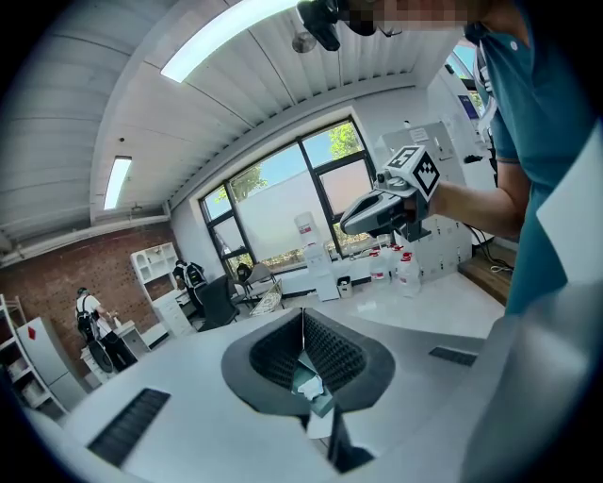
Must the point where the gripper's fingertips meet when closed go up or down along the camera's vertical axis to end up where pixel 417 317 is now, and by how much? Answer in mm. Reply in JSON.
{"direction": "down", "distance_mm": 836}

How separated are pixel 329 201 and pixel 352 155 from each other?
97.6cm

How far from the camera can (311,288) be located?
2.720 metres

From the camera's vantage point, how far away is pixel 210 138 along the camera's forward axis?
6.247 ft

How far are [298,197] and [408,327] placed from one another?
8.848ft

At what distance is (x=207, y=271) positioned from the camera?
3.425 meters

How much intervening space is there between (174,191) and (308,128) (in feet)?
11.750

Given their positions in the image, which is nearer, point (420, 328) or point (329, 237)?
point (420, 328)

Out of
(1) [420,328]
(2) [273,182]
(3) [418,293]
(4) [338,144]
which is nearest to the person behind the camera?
(1) [420,328]

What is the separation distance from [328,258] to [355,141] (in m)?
2.218

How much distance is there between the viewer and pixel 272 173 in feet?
9.145

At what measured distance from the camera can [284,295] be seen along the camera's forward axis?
2.906m

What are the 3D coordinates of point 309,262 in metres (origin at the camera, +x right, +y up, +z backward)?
(0.127, -0.360, -2.220)

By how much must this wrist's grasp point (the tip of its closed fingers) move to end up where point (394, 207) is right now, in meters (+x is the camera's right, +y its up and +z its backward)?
(0.139, 0.106, -0.090)

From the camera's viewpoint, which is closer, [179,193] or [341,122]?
[341,122]

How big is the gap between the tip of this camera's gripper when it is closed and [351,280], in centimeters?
262.4

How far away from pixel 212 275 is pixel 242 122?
11.842ft

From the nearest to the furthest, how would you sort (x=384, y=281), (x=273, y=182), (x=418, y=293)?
(x=418, y=293), (x=384, y=281), (x=273, y=182)

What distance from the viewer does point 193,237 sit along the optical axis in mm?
3295

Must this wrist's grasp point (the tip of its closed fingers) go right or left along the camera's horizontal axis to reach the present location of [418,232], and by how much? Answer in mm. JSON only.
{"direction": "right", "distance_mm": 218}

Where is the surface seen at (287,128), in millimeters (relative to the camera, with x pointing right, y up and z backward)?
(-241, 1965, -2136)

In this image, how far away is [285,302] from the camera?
8.929ft

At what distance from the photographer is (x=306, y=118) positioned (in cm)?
201.4

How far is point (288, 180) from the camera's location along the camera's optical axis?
2741mm

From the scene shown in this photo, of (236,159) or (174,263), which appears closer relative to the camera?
(236,159)

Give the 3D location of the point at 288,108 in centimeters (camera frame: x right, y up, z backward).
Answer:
(-21.9, 226.9, -194.5)

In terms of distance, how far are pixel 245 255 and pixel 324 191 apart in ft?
7.941
